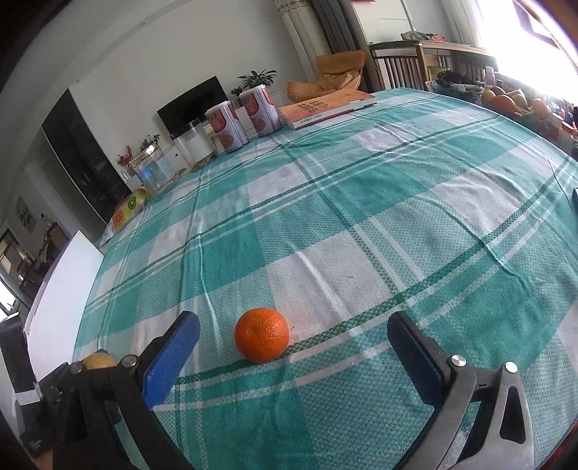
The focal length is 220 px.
8 cm: is the surface at (220, 409) farther than that from the camera? (Y/N) Answer: Y.
the depth at the surface at (112, 172)? Reply in plain English. Answer: 219.1 cm from the camera.
From the camera, how far is the surface at (419, 221)? Reply in plain English. Answer: 15.9 cm from the camera.
Looking at this photo, what's the depth of the surface at (221, 162)? Reply in plain English. Answer: Approximately 44.7 cm.
